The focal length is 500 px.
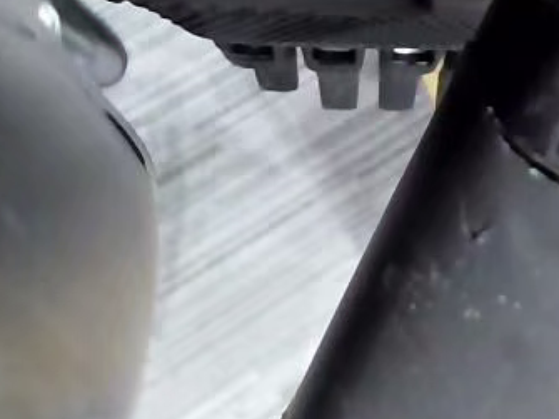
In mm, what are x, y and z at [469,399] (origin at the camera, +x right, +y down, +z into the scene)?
(21, 21, 54)

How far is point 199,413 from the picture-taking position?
0.877m

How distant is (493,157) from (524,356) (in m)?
0.022

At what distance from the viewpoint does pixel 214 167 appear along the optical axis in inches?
26.77

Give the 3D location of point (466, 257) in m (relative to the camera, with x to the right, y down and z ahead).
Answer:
(0.020, 0.005, 0.052)

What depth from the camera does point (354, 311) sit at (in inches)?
2.42

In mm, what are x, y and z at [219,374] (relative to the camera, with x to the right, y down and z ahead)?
(-86, 255, 845)

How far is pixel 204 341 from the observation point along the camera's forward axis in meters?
0.810

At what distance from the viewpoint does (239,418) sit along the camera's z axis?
2.949 feet

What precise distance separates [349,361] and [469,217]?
0.073 ft

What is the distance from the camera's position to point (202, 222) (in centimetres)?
71.6

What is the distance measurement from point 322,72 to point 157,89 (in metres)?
0.536

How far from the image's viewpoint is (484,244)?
0.051 m

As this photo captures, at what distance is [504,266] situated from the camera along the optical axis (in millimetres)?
50

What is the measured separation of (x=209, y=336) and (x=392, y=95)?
71.3cm

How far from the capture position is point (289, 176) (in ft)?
2.281

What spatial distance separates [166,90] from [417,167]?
604 millimetres
